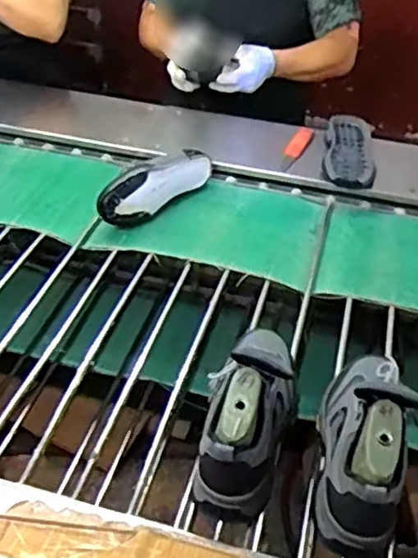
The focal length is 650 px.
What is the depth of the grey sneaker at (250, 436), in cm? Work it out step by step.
Edges: (262, 328), (231, 521)
Actual size across the line of sight ≈ 24.8 cm
Apparent size = √((262 - 231)² + (521 - 328)²) = 195 px
Distance from the camera = focal length × actual size / apparent size = 650 × 24.8 / 195 = 82.7 cm
